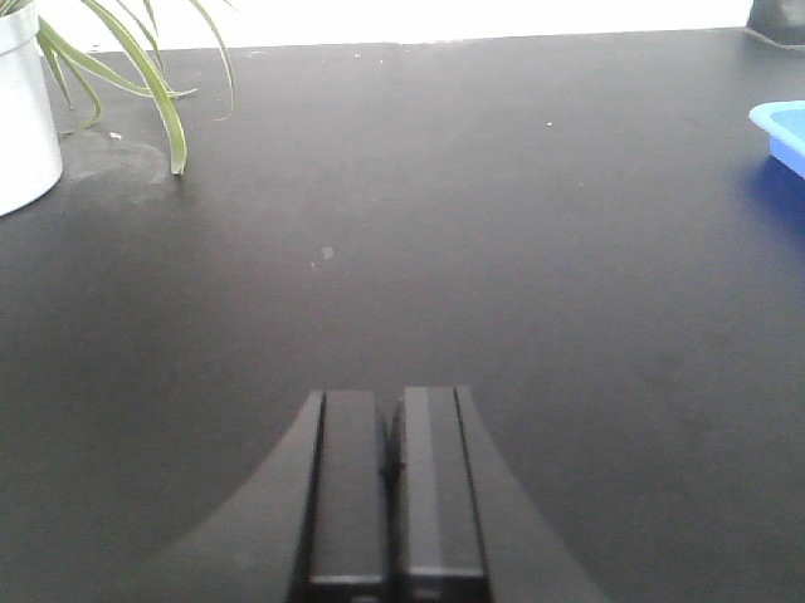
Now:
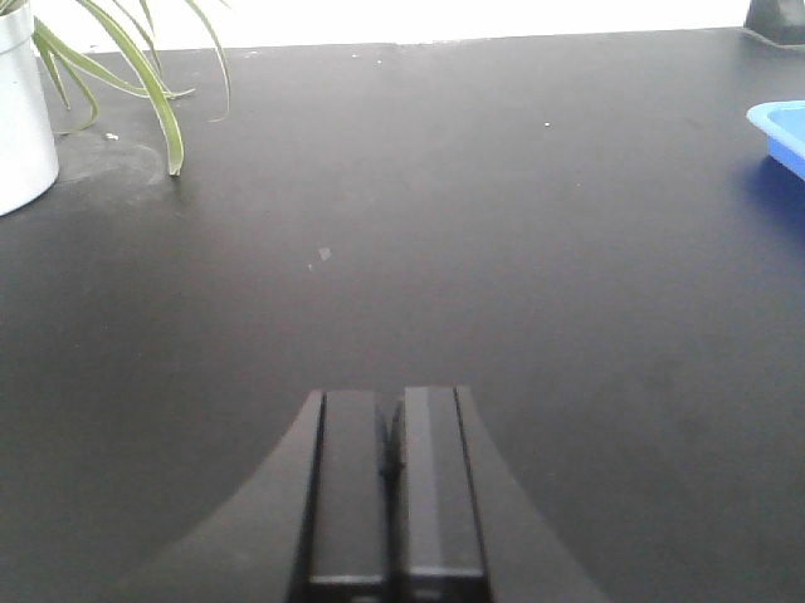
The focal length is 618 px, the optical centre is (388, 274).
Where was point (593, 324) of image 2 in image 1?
[595, 323]
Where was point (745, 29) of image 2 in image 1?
[747, 29]
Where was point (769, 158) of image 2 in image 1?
[771, 158]
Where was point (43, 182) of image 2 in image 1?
[47, 181]
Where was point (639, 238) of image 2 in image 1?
[641, 237]
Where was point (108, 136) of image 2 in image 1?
[112, 135]
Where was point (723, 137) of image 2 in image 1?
[726, 137]
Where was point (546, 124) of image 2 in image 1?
[548, 124]
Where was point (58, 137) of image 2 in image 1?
[62, 136]
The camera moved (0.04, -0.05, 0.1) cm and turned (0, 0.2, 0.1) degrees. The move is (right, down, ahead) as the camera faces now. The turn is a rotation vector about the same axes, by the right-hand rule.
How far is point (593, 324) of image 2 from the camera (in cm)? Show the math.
In image 1: (595, 323)
Lens distortion: small
With the camera's turn undone = (595, 323) rotated by (0, -0.2, -0.1) degrees = (593, 323)
Parallax in y = 323 - 324 = -1 px, too small to triangulate
Depth by eye ~ 34.0 cm
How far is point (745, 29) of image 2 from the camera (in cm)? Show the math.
In image 1: (747, 29)
Lens distortion: small
With the camera's turn undone = (747, 29) rotated by (0, -0.2, -0.1) degrees = (744, 29)
Parallax in x = 744 - 745 = -1 px, too small to triangulate
Depth by eye ~ 78.2 cm
